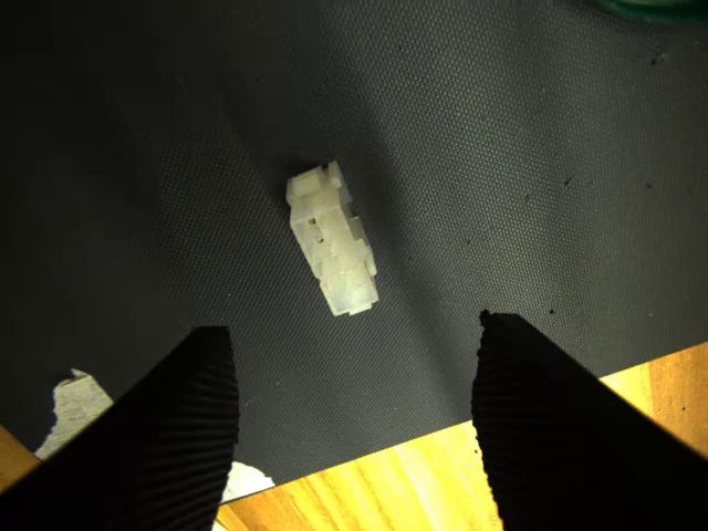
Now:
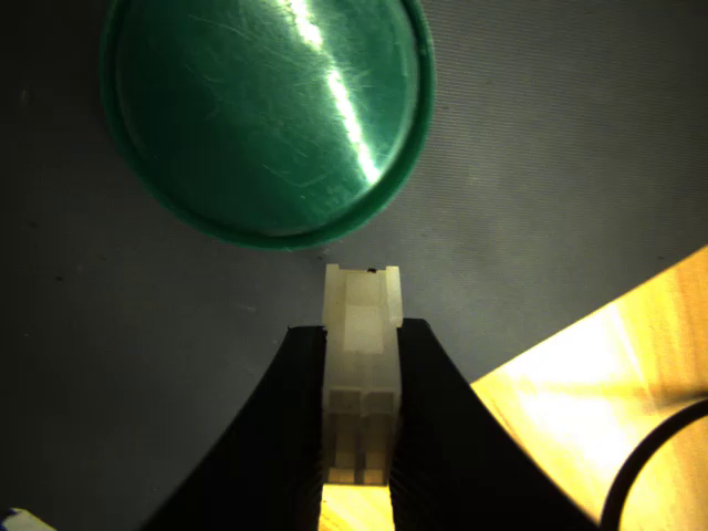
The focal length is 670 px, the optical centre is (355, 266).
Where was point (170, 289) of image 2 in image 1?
[479, 85]
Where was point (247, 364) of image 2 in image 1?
[531, 218]
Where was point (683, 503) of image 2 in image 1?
out of view
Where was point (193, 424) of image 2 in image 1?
[438, 285]
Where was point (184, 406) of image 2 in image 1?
[436, 259]
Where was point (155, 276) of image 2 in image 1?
[467, 60]
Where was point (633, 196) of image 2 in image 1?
out of view
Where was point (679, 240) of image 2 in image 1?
out of view
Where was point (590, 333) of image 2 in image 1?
out of view
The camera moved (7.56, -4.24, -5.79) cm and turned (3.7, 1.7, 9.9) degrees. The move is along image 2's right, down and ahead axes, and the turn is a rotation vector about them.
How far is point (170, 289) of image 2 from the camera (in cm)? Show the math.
In image 1: (479, 85)
Lens distortion: small
Without the rotation = (479, 85) rotated by (-3.7, -1.7, -9.9) degrees = (428, 115)
Shift in x = 428 - 170 = 258 px
Pixels from centre = 428 - 355 = 73 px
Depth = (focal length × move right - pixels from centre × move ahead) / shift = (670 × 7.56 - 73 × (-5.79)) / 258 = (5065.2 - (-422.67)) / 258 = 5487.87 / 258 = 21.3 cm
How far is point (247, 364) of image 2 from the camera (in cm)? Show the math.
In image 1: (531, 218)
Lens distortion: small
Without the rotation = (531, 218) rotated by (-3.7, -1.7, -9.9) degrees = (502, 234)
Shift in x = 502 - 247 = 255 px
Pixels from centre = 502 - 355 = 147 px
Depth = (focal length × move right - pixels from centre × move ahead) / shift = (670 × 7.56 - 147 × (-5.79)) / 255 = (5065.2 - (-851.13)) / 255 = 5916.33 / 255 = 23.2 cm
